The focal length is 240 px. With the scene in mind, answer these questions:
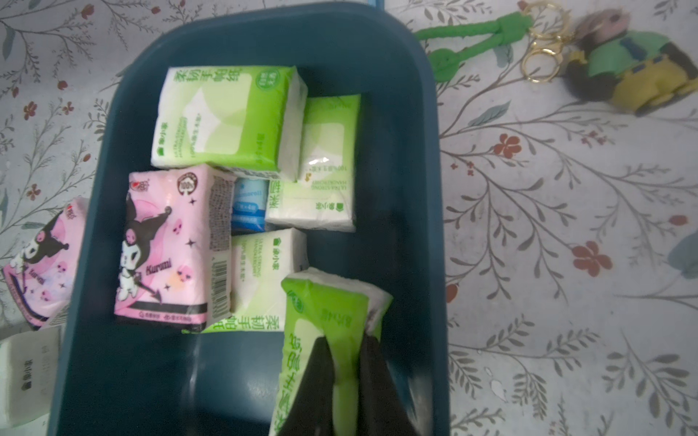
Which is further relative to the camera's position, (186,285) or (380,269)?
(380,269)

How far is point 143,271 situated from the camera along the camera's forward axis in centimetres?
11.5

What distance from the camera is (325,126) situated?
138 mm

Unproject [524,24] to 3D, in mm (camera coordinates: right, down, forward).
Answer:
(118, -116, 161)

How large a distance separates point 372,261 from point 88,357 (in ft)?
0.48

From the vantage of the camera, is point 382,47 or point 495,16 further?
point 495,16

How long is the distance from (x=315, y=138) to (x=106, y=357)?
5.77 inches

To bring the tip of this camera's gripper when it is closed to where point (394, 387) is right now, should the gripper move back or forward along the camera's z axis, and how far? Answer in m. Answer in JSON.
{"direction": "back", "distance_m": 0.026}

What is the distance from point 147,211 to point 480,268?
0.18m

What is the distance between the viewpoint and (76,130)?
0.714 ft

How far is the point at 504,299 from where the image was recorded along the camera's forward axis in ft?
0.47

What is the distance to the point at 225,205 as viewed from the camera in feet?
0.42

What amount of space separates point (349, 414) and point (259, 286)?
0.254 ft

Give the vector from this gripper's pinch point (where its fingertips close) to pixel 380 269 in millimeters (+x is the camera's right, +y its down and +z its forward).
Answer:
(21, -18, 60)

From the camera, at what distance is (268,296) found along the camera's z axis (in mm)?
130

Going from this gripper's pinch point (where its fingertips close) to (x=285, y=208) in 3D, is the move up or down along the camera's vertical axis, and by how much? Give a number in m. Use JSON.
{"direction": "up", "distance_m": 0.053}

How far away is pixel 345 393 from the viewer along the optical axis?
75 millimetres

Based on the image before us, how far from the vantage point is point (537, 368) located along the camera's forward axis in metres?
0.14

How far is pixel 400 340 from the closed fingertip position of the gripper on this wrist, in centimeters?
6.3

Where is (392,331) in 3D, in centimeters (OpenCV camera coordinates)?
(2.8, 6.6, 14.7)

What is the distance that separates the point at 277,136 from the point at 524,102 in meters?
0.16

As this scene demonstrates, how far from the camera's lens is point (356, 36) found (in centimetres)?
12.3

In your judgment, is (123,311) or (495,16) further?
(495,16)

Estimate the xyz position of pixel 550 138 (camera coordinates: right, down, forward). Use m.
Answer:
(0.129, -0.044, 0.152)
